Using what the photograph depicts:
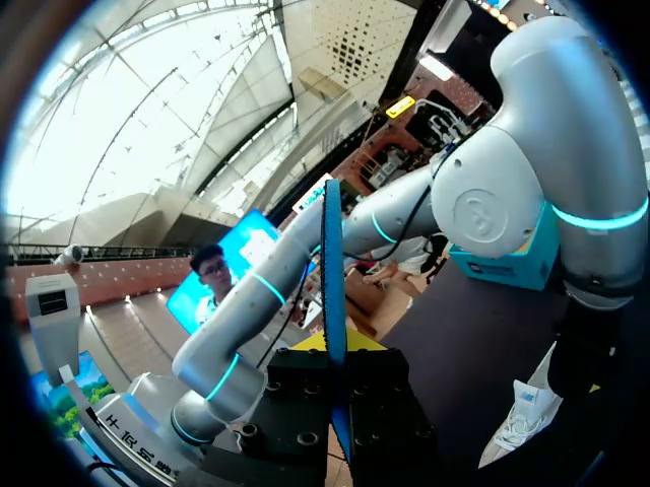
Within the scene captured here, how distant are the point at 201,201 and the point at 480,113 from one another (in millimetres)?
8461

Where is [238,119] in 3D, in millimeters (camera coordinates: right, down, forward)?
(-2513, -3250, 4168)

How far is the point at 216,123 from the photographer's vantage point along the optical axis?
3721 millimetres

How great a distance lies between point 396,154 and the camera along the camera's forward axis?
6.145 meters

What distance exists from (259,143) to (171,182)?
2.776 m

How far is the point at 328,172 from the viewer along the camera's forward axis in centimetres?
703.2

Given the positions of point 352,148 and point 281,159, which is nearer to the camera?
point 281,159

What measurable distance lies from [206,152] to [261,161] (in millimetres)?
2006

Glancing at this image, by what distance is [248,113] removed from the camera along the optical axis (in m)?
4.270

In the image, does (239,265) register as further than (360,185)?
No

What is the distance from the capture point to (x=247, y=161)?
5501mm

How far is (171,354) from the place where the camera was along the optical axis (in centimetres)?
191.9

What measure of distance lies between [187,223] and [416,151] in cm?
710.2

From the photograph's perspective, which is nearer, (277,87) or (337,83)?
(277,87)

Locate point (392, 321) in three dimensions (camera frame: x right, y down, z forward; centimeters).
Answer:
(67.1, 90.0, 253.6)

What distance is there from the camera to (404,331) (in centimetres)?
82.3

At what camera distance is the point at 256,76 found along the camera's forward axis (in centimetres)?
343.7
